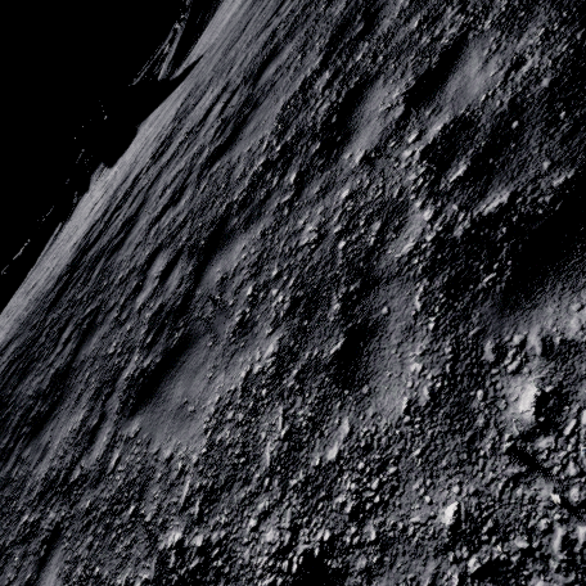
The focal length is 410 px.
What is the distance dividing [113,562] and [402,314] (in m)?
3.27

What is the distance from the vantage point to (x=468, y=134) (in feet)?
9.00

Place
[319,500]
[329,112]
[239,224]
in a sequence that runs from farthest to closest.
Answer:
[239,224], [329,112], [319,500]

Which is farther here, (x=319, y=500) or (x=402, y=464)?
(x=319, y=500)

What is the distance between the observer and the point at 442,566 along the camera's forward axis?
1.60m

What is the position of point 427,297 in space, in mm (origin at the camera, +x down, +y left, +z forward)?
(32, -756, 2330)

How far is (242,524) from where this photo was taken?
8.27 ft

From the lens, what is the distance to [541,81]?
2.51 meters

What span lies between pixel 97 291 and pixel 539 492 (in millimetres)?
8882

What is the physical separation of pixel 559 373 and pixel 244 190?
4236mm

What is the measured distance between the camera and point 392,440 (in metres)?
2.04

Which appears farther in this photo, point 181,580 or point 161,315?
point 161,315

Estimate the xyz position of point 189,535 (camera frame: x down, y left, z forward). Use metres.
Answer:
(1.74, 0.74, 2.85)

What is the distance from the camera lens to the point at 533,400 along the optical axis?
168 centimetres

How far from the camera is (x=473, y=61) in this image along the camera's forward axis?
308 centimetres

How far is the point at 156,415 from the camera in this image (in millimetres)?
4087

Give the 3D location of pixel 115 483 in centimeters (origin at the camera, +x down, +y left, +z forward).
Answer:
(194, 181, 405)

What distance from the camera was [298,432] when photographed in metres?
2.54

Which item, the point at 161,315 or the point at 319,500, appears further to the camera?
the point at 161,315

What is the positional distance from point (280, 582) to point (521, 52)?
138 inches

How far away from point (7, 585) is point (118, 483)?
2801 millimetres

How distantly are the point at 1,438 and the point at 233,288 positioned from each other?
26.5ft

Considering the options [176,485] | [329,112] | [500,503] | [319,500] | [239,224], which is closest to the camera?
[500,503]
